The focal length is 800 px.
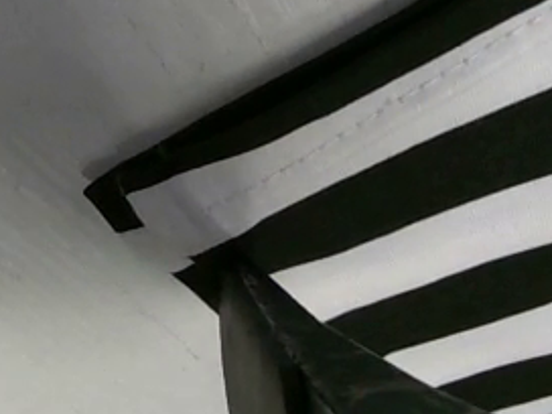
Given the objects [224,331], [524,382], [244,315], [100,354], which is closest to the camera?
[244,315]

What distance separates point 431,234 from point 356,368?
62mm

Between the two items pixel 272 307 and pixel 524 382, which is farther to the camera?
pixel 524 382

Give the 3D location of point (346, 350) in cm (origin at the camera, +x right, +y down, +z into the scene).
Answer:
(0.8, 1.7, 10.1)

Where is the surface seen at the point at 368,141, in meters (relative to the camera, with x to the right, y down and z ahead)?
(0.014, -0.011, 0.133)

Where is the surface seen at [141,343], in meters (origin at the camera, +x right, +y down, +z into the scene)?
(-0.028, 0.029, 0.167)

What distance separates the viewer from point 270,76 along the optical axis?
0.393ft

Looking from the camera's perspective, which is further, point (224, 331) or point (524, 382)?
point (524, 382)

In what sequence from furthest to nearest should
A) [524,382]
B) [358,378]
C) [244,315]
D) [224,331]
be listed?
[524,382]
[224,331]
[244,315]
[358,378]

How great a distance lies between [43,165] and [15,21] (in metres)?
0.028

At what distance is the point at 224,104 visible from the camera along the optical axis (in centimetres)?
12.2

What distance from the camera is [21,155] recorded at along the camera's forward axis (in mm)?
123

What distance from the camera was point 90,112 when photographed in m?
0.119

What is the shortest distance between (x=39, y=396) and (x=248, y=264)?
0.231ft

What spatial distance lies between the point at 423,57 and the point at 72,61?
2.02 inches

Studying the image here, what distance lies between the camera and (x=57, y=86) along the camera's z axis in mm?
115

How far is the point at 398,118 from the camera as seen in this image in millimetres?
130

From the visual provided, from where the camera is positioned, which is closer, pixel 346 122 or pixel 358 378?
pixel 358 378

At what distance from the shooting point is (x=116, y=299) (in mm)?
154

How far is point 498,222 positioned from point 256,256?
43 millimetres

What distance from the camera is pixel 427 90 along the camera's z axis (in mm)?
127

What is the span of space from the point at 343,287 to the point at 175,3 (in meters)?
0.073

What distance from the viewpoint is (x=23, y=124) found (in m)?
0.119
